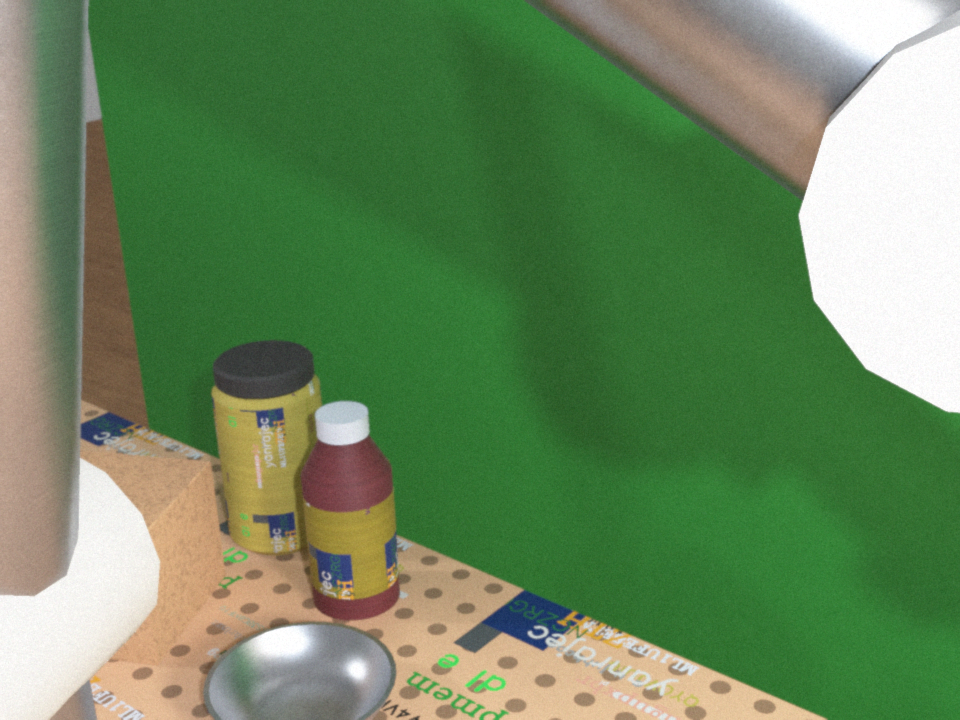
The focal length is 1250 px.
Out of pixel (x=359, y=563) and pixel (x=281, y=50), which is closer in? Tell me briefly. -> It's pixel (x=359, y=563).
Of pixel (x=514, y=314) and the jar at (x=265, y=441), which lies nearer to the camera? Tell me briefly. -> The jar at (x=265, y=441) is closest.
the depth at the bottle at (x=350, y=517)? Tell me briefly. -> Approximately 714 mm.
